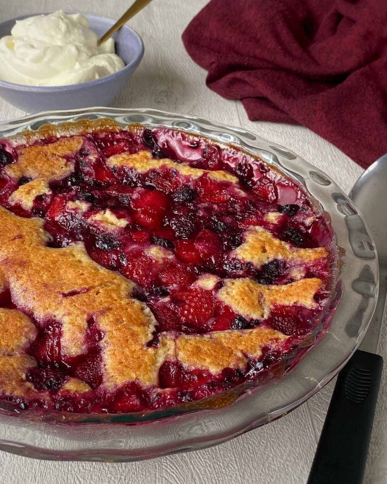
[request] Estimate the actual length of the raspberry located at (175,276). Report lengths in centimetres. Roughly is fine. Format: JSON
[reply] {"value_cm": 2}
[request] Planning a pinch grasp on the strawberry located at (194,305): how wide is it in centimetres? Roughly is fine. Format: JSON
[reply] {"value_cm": 2}
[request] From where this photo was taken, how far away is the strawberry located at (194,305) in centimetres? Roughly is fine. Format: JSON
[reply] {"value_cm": 41}
